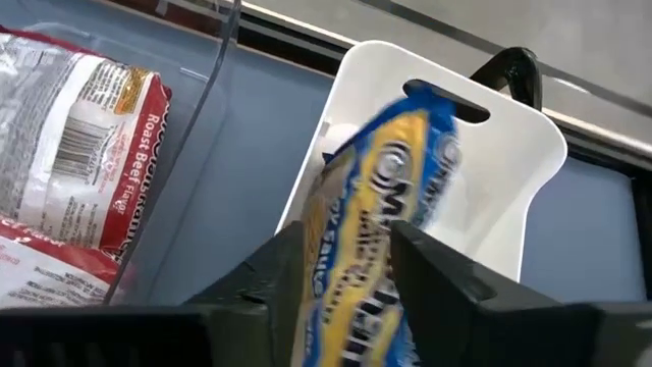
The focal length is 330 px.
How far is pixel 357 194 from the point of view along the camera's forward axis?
0.12 m

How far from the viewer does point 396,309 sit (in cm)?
10.7

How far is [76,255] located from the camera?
0.14m

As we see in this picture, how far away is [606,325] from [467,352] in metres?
0.03

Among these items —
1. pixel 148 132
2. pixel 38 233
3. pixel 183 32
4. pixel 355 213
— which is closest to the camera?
pixel 355 213

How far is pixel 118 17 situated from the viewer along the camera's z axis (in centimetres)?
24.2

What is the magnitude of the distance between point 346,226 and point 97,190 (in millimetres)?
135

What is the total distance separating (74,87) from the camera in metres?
0.18

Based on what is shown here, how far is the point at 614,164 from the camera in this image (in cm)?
29.5

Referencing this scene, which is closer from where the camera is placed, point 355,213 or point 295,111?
point 355,213

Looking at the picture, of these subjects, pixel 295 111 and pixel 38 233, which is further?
pixel 295 111

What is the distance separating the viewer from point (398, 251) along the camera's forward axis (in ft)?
0.32

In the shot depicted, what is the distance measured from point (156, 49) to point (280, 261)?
231 millimetres

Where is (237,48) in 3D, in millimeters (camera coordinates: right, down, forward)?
(-66, -104, 256)

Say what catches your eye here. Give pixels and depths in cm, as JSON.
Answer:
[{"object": "yellow-and-blue Maruchan packet", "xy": [377, 220], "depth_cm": 11.3}, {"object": "white bin", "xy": [509, 174], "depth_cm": 20.4}]

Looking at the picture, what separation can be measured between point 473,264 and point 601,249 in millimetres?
277

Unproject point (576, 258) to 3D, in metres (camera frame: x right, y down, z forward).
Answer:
(0.201, 0.060, 0.263)

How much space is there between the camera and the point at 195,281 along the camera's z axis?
20.1 centimetres
